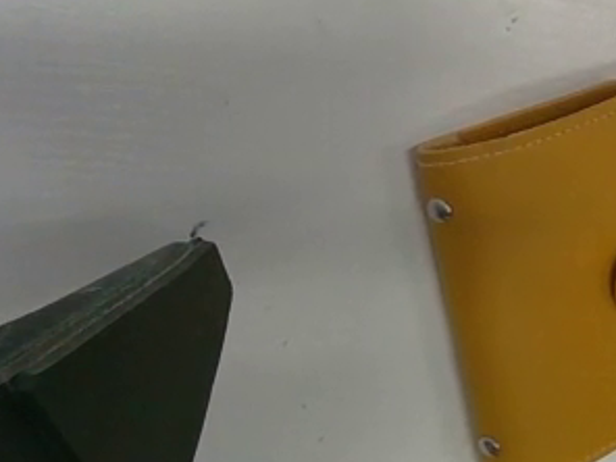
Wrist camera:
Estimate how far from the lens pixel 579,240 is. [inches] 9.3 inches.
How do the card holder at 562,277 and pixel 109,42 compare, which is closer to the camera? Pixel 109,42.
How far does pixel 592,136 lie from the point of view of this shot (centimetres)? 23.0 centimetres.
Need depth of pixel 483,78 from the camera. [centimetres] 23.5 centimetres.
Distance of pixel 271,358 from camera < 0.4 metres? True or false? True.
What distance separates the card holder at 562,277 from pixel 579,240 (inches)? 0.4 inches.
